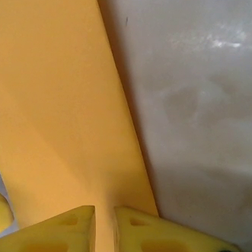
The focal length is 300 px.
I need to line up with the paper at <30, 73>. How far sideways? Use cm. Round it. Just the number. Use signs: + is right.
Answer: -3
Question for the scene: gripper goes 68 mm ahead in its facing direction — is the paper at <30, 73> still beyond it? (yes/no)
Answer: No.
